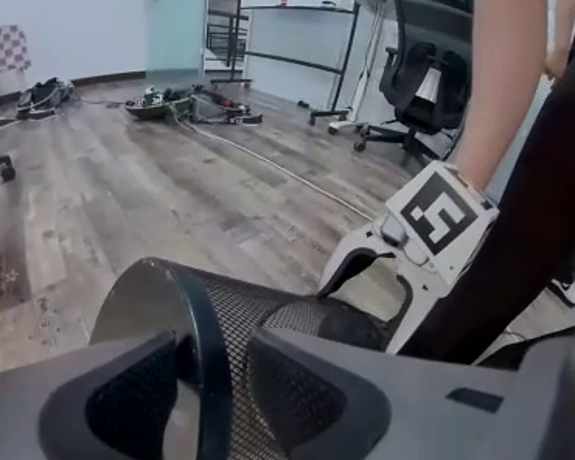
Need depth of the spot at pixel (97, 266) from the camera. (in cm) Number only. 41.4
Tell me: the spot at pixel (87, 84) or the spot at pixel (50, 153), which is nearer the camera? spot at pixel (50, 153)
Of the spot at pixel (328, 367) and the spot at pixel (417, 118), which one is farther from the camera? spot at pixel (417, 118)
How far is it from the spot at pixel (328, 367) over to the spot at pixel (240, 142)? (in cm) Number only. 122.6
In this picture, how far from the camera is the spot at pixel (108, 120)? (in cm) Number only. 107.7
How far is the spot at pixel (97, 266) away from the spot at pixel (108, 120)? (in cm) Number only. 122.1
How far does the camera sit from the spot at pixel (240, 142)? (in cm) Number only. 116.4
